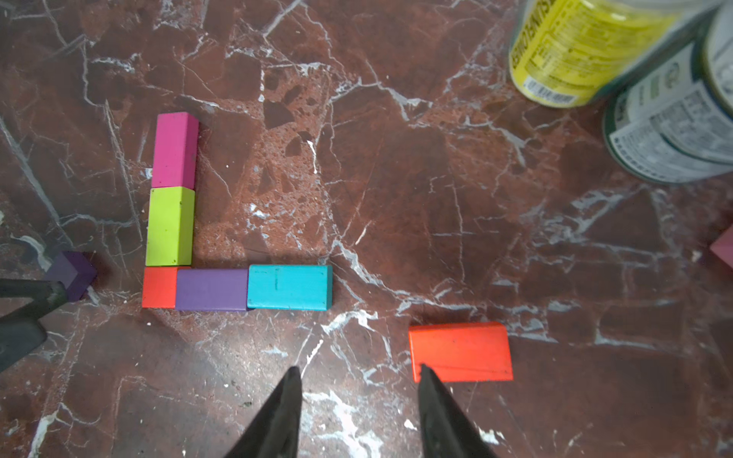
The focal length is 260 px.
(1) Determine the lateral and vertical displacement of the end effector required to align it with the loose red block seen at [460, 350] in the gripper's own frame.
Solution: 6.3 cm right / 4.7 cm down
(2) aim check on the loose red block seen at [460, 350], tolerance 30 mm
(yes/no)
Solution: no
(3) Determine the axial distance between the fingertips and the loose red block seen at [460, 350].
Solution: 5.1 cm
